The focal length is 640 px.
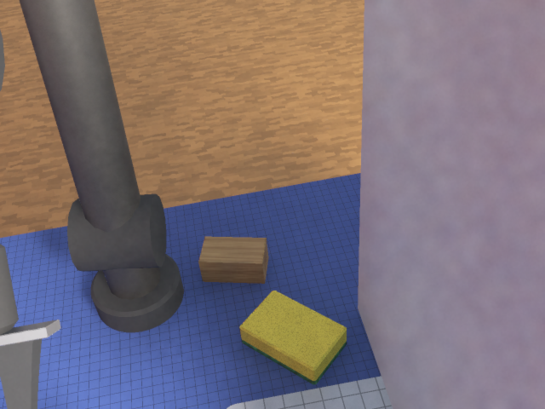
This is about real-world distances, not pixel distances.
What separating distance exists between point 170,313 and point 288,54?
2147mm

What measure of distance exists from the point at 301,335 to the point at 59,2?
38.0 centimetres

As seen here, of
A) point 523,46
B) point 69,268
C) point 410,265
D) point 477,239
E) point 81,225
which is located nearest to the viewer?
point 523,46

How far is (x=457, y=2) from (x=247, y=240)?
474 millimetres

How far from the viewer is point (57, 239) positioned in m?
0.824

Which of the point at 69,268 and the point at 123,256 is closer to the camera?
the point at 123,256

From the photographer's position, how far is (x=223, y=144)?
2276mm

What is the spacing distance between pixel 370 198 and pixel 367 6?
0.542 ft

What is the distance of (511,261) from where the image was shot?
11.72 inches

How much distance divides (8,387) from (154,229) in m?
0.293

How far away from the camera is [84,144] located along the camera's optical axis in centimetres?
57.4

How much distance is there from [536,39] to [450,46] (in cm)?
8.4

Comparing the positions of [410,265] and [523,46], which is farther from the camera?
[410,265]

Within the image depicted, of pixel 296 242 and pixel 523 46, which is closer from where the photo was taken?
pixel 523 46

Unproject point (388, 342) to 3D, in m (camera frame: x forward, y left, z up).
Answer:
(0.581, -0.105, -0.124)

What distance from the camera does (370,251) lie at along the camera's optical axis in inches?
23.24

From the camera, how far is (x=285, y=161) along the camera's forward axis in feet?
7.145

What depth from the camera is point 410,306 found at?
485 mm

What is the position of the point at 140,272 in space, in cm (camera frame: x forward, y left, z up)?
(67.5, 13.9, -7.1)

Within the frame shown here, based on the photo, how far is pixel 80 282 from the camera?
766 mm

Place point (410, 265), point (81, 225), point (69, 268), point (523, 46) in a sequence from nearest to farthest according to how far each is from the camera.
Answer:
1. point (523, 46)
2. point (410, 265)
3. point (81, 225)
4. point (69, 268)

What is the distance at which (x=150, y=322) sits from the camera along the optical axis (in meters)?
0.695

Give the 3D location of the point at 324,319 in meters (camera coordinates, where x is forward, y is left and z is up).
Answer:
(0.663, -0.054, -0.119)
